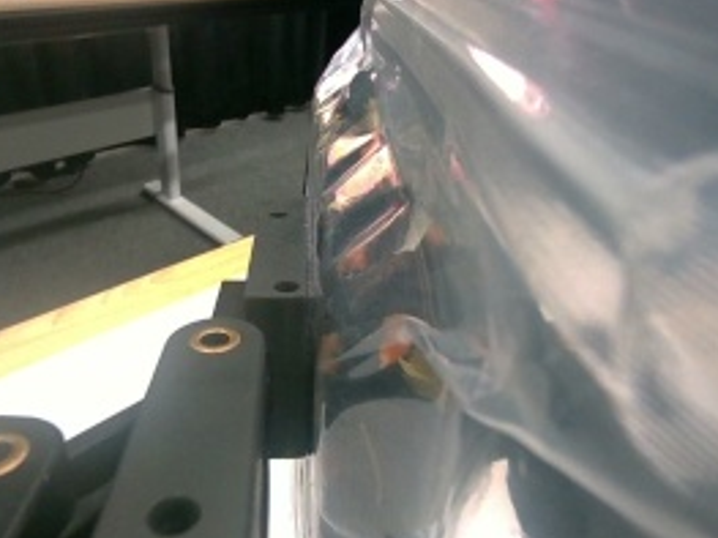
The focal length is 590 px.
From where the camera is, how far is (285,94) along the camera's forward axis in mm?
2706

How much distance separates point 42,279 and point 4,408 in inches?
54.73

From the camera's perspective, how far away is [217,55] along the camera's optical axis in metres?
2.357

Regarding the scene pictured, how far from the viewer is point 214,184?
6.971 ft

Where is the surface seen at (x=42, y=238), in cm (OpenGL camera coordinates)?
(-96.9, 9.2, -175.5)

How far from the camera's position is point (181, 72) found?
7.487 ft

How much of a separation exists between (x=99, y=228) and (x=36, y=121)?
1.240 feet

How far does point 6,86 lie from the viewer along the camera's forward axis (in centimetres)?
173.7

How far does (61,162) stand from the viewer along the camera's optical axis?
208.6cm

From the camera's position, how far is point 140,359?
403 millimetres

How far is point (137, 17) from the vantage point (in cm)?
110.9

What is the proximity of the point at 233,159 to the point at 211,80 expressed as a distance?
1.194 feet

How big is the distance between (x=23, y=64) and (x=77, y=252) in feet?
2.029

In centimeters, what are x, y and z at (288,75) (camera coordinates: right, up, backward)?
(-32.2, 87.5, -265.7)

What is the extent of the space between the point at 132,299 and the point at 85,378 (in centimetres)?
10.7

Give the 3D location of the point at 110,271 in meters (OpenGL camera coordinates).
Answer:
(-0.705, -0.008, -1.642)

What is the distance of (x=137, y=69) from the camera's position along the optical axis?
1.921 m

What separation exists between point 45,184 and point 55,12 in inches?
48.04
